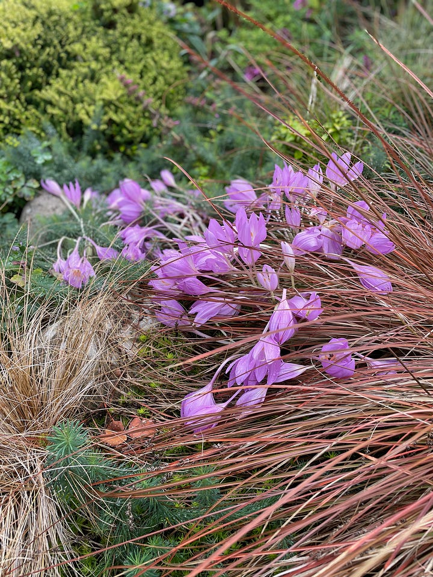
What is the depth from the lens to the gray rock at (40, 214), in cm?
110.4
